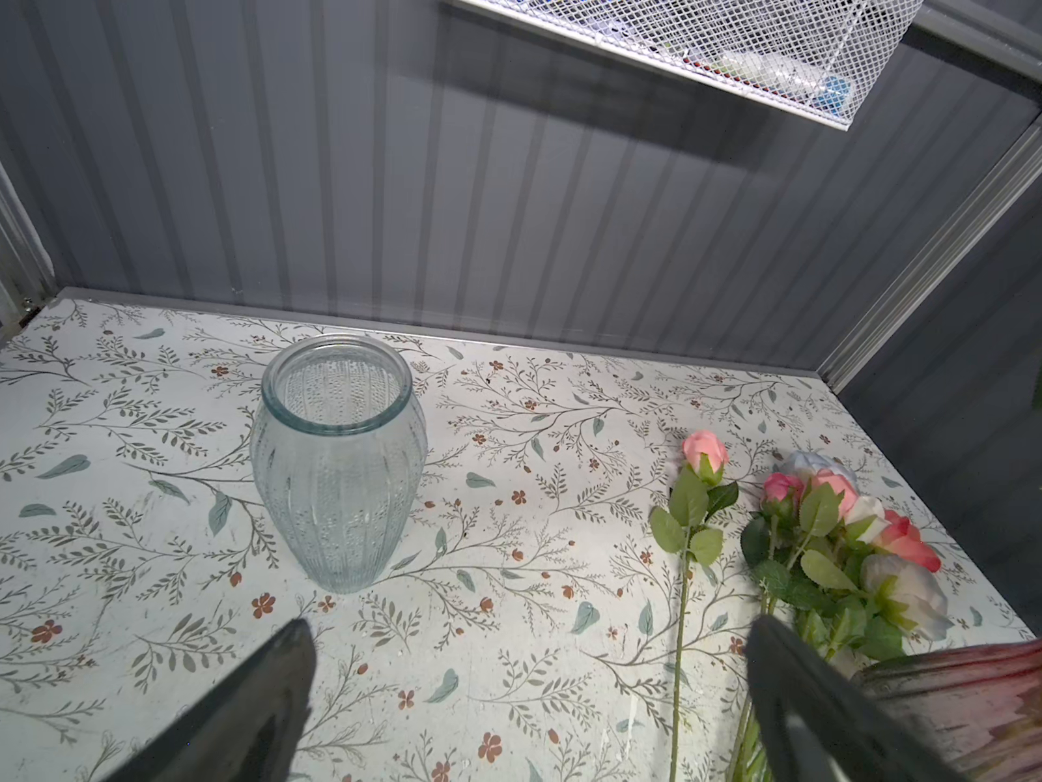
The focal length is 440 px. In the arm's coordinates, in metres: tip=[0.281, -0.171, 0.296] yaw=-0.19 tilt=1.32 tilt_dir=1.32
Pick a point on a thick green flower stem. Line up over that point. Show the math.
Thick green flower stem: at (683, 552)
Where the gripper would land: below the picture
Error right in the picture ~ 0.236 m
Error up in the picture ~ 0.200 m
Picture right, in the arm's axes = (cos(yaw), sin(yaw)) = (cos(-0.19), sin(-0.19)) = (0.982, -0.189)
Picture up, in the arm's axes = (-sin(yaw), cos(yaw)) = (0.189, 0.982)
Move = error right * picture right + error up * picture up = 0.236 * (0.982, -0.189) + 0.200 * (0.189, 0.982) = (0.270, 0.152) m
New position = tip + move = (0.281, -0.171) + (0.270, 0.152) = (0.551, -0.019) m
Length of the move = sqrt(0.270**2 + 0.152**2) = 0.310 m
Lined up already (within 0.02 m)? 0.310 >= 0.02, so no
